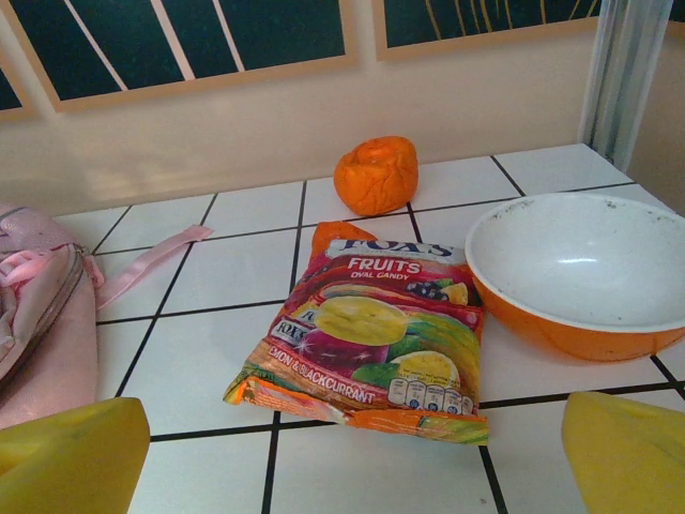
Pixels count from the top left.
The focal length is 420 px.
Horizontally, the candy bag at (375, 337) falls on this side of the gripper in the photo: right
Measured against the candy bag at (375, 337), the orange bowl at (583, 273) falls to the right in the image.
